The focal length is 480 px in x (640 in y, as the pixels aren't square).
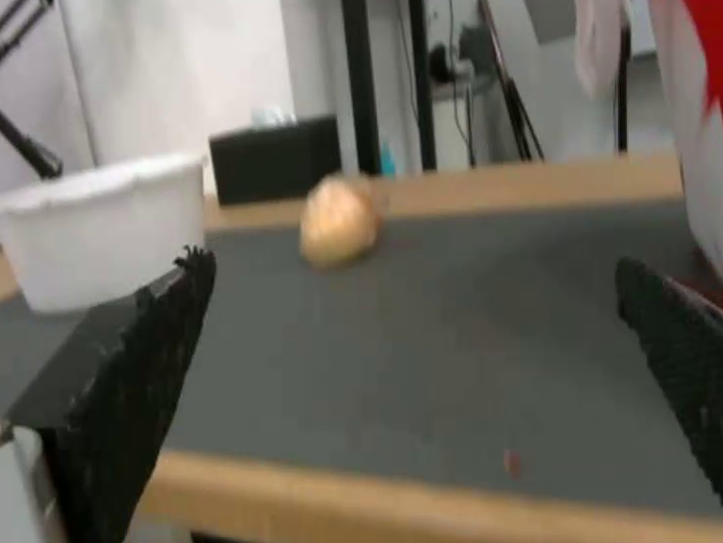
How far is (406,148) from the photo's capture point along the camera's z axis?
1514mm

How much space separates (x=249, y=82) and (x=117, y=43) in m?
0.328

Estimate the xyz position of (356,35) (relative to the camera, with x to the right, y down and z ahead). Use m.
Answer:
(-0.010, -0.363, 0.982)

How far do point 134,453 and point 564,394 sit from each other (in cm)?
22.7

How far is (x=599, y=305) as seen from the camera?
33.0 cm

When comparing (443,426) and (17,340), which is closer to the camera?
(443,426)

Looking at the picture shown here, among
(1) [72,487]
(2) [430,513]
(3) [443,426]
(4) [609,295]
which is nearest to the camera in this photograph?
(1) [72,487]

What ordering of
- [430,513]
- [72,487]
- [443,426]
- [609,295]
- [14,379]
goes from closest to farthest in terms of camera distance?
[72,487], [430,513], [443,426], [609,295], [14,379]

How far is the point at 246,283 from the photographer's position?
0.512 metres

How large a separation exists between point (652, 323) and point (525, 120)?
293.8 centimetres

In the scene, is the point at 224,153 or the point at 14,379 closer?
the point at 14,379

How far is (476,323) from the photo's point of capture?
34.7 centimetres

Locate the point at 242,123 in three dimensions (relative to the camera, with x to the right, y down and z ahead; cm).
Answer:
(-24.0, -22.5, 97.7)

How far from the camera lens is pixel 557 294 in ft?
1.175

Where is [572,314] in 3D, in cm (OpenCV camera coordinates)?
(14.5, 2.2, 32.7)

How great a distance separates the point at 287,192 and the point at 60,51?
631 mm

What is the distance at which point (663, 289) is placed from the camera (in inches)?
4.08

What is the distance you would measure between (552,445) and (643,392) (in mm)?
58

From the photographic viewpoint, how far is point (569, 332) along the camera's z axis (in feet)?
1.013

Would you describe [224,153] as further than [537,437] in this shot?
Yes

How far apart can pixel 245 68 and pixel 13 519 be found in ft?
3.135

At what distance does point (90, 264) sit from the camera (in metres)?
0.480

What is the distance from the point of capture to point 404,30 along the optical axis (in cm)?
145.8
